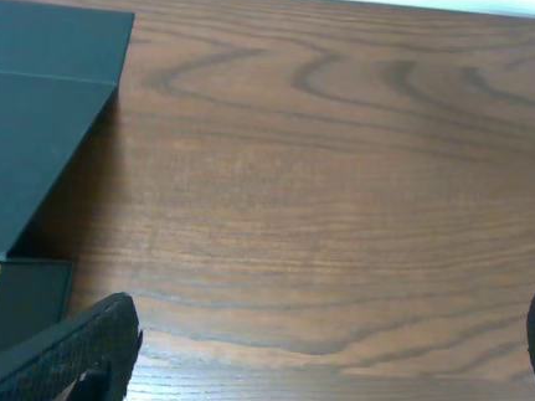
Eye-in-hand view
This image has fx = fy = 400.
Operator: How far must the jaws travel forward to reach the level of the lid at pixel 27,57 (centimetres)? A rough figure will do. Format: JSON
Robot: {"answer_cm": 32}
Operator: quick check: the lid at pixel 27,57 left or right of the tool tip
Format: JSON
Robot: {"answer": "left"}
